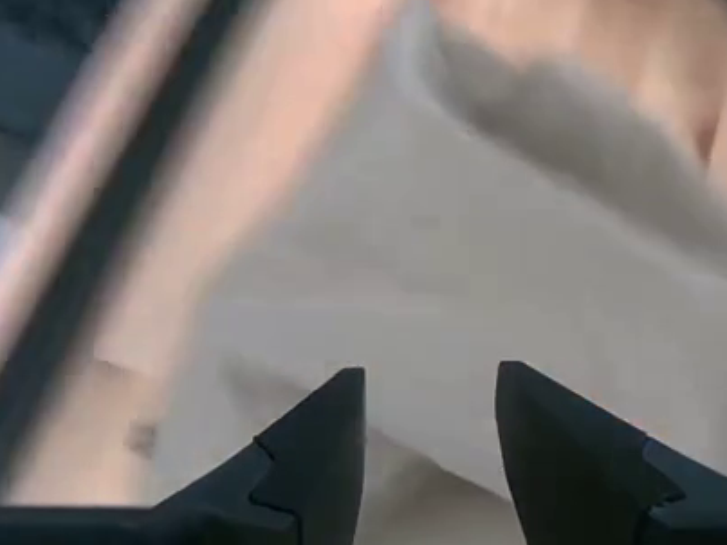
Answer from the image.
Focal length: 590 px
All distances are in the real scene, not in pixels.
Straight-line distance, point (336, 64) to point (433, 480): 18.8 cm.
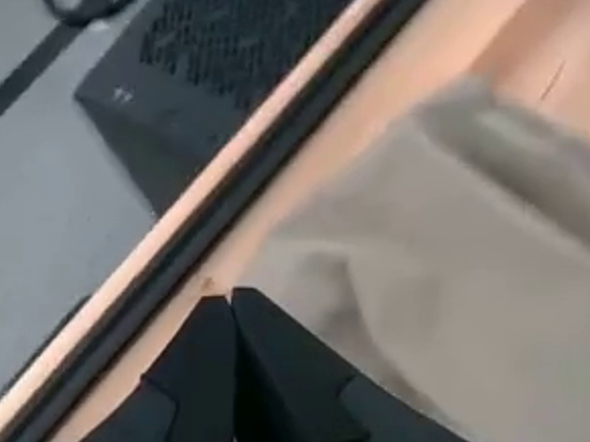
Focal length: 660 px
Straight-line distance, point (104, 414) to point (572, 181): 27.7 cm.
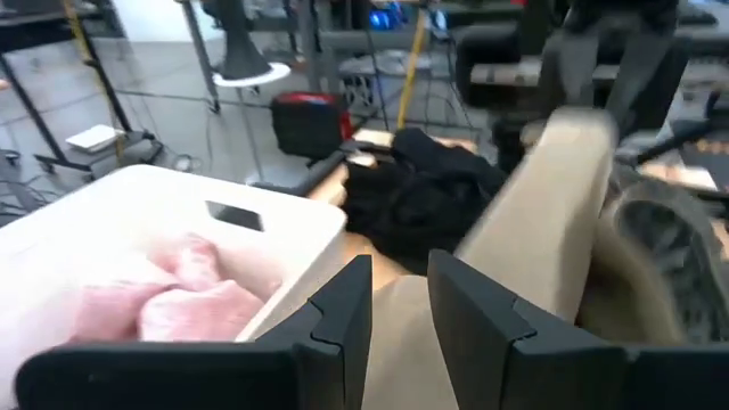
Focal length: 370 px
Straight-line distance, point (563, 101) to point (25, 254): 47.9 cm.
